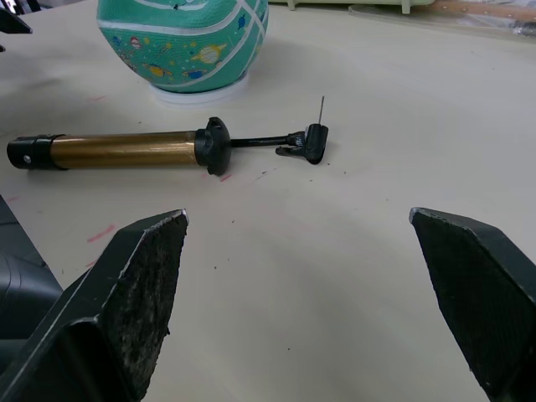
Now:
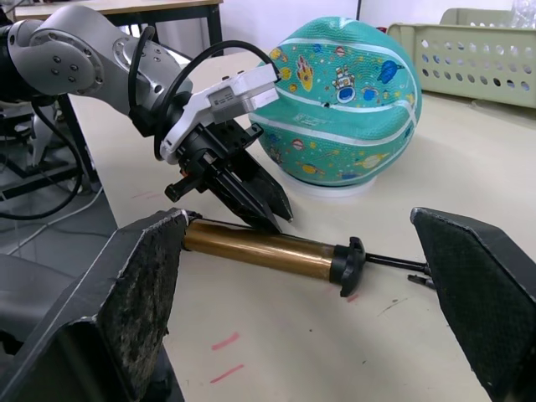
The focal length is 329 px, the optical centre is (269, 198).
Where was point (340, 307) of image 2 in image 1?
[213, 186]
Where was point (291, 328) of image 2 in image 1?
[164, 209]
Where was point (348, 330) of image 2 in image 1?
[217, 199]
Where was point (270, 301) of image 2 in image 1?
[144, 194]
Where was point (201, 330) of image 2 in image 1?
[76, 230]
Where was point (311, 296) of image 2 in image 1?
[184, 182]
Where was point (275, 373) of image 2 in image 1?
hidden
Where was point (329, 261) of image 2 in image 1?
[192, 143]
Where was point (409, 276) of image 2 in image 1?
[276, 150]
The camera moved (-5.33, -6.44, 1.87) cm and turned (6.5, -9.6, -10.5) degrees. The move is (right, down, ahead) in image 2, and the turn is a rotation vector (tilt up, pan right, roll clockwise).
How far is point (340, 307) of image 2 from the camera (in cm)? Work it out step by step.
Match in image 1: (213, 186)
Lens distortion: small
Without the rotation = (213, 186) rotated by (-6.5, 9.6, 10.5) degrees = (268, 218)
Parallax in y = 218 - 307 = -89 px
Pixels from centre = 218 - 198 = 20 px
Depth = (focal length * move down - pixels from centre * move ahead) / parallax = (329 * (-6.44) - 20 * 1.87) / (-89) = (-2118.76 - 37.4) / (-89) = -2156.16 / (-89) = 24.2 cm
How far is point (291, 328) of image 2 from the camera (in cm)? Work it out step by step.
Match in image 1: (164, 209)
Lens distortion: small
Without the rotation = (164, 209) rotated by (-6.5, 9.6, 10.5) degrees = (218, 232)
Parallax in y = 232 - 328 = -96 px
Pixels from centre = 232 - 198 = 34 px
Depth = (focal length * move down - pixels from centre * move ahead) / parallax = (329 * (-6.44) - 34 * 1.87) / (-96) = (-2118.76 - 63.58) / (-96) = -2182.34 / (-96) = 22.7 cm
